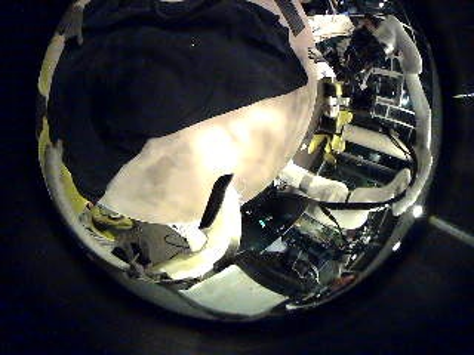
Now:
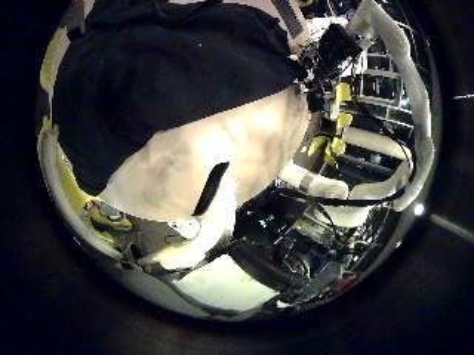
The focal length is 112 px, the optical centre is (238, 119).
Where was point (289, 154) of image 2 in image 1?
[290, 155]
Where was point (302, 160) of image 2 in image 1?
[302, 158]
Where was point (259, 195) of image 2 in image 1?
[259, 196]
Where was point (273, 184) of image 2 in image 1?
[272, 183]
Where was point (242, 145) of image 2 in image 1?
[242, 147]
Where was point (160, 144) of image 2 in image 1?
[160, 145]
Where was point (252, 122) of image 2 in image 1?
[253, 123]
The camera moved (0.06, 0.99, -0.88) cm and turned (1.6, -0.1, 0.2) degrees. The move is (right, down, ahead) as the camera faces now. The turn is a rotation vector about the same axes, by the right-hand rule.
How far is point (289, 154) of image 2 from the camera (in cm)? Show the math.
In image 1: (290, 155)
Lens distortion: small
Corrected for the turn = (290, 155) rotated by (-1.6, 0.1, -0.2) degrees = (291, 158)
Parallax in y = 158 − 154 = 4 px, too small to triangulate
Depth by eye ≈ 39.4 cm
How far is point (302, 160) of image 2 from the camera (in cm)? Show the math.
In image 1: (302, 158)
Lens distortion: too large to triangulate
Depth by eye ≈ 231.6 cm
